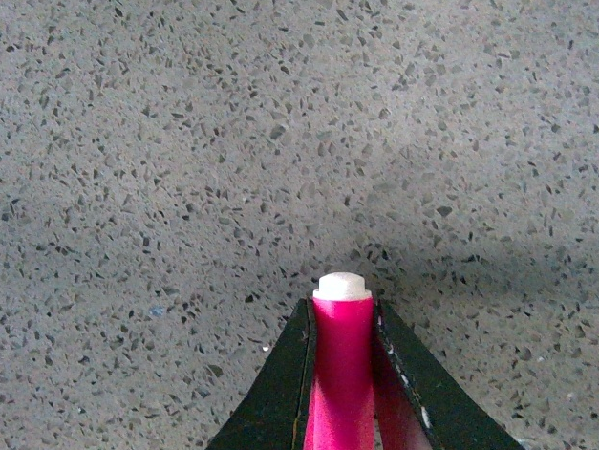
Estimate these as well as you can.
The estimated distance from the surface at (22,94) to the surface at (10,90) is 0.5 centimeters.
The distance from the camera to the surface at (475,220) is 10.6 centimeters.
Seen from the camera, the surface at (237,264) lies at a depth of 11.0 centimeters.
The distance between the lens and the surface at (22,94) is 12.0 centimeters.
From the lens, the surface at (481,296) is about 10.4 centimeters away.
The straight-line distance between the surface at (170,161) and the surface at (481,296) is 9.7 centimeters.
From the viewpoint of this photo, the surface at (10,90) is 12.1 centimeters away.
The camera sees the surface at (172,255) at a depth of 11.2 centimeters.
